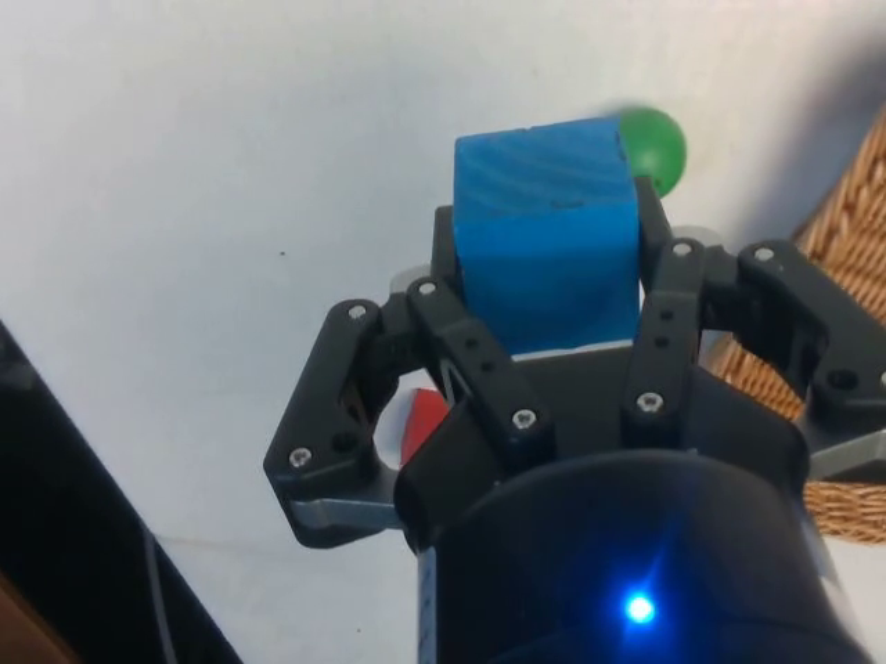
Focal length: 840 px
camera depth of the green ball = 37.1 cm.
